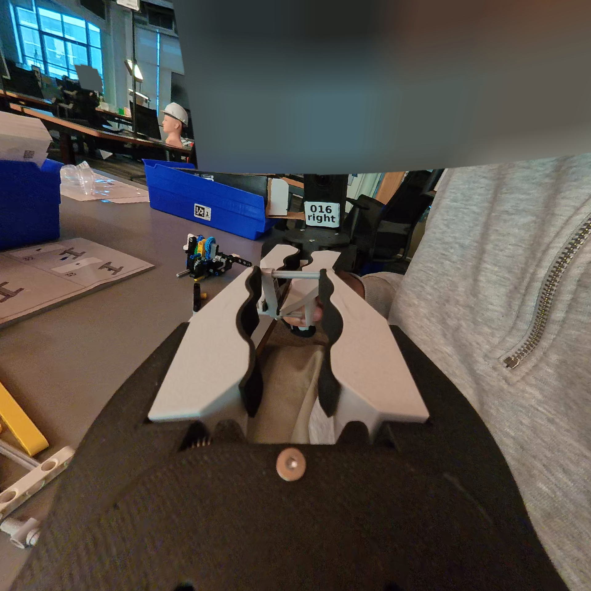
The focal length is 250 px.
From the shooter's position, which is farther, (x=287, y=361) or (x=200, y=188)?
(x=200, y=188)

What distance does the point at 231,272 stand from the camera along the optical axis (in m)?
0.414

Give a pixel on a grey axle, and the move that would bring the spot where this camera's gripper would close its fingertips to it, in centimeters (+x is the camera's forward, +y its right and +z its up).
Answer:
[295,274], offset (-0.2, 0.0, -0.2)

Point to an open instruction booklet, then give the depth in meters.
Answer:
(64, 271), 0.287 meters

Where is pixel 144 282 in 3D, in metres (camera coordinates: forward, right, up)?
(0.319, -0.194, 0.017)

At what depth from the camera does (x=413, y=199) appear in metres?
1.669

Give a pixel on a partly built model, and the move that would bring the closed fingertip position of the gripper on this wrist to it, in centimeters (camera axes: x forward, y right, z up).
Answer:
(207,259), offset (21.3, -12.9, 3.9)

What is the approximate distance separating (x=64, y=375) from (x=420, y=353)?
0.241 m

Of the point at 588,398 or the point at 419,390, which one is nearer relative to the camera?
the point at 419,390

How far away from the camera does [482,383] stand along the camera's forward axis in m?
0.157

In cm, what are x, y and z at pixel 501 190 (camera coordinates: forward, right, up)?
(18.5, 15.3, 7.8)

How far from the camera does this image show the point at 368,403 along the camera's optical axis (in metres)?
0.065

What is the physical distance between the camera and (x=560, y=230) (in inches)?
5.31

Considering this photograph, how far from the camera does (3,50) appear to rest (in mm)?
4720

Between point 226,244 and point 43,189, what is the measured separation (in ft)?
0.891

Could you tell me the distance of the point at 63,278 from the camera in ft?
0.910

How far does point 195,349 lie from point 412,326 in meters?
0.207

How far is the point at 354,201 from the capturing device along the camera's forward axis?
5.924 feet

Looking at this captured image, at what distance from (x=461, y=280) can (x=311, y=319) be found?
125 mm

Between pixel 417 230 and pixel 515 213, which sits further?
pixel 417 230
